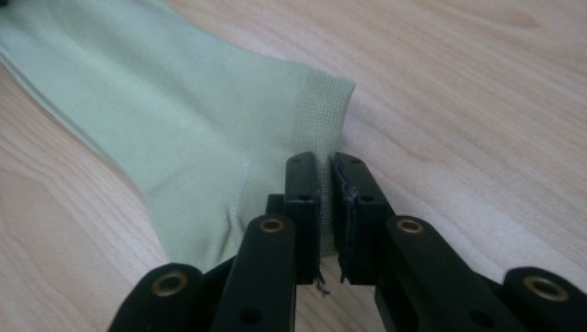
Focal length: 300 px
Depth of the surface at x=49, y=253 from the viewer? Somewhere near 12.6cm.
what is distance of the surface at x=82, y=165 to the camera It's about 13.8cm away.
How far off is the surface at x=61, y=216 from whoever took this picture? 13.1cm from the camera.
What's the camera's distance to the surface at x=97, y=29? 15.0cm or so.
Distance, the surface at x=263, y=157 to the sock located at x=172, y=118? Roughly 4.6cm in a straight line.
